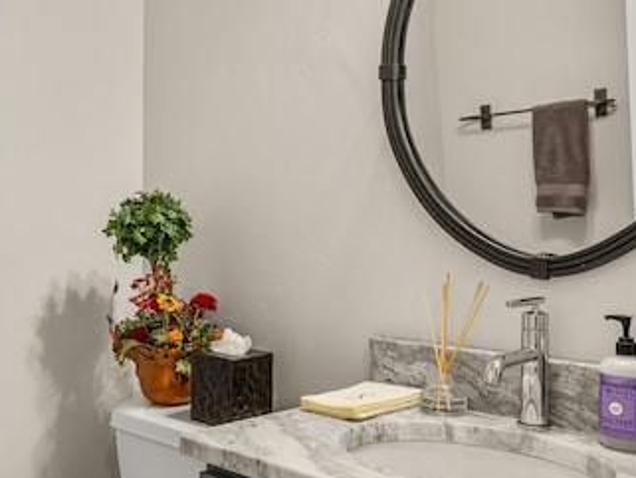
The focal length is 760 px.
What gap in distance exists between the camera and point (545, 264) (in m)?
1.29

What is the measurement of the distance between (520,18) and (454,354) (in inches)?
22.8

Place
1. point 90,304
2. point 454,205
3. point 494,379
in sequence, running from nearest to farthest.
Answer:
point 494,379 → point 454,205 → point 90,304

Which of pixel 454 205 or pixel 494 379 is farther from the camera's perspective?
pixel 454 205

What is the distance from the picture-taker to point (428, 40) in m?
1.45

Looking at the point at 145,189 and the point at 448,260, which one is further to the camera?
the point at 145,189

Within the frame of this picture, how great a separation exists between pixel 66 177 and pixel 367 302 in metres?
0.78

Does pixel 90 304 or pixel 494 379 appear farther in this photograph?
pixel 90 304

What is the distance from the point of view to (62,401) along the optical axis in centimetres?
175

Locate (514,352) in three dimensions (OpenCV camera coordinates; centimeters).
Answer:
(30, 18, 126)

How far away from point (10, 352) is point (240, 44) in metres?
0.88

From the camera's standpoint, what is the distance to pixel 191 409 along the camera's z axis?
1469 millimetres

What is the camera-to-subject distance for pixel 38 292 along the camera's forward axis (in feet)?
5.58

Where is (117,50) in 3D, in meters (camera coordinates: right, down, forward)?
(-0.51, -0.48, 1.89)

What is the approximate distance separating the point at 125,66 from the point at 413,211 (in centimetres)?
89

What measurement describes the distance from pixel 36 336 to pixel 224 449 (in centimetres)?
81

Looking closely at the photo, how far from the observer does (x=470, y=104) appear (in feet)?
4.60

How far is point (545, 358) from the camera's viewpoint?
4.08 feet

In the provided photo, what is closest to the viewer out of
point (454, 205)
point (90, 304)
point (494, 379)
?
point (494, 379)

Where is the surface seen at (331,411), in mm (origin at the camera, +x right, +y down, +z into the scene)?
(20, 285, 1274)

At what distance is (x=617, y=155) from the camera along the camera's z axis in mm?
1250

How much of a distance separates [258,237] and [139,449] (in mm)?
528

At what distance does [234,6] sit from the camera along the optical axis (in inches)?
68.9
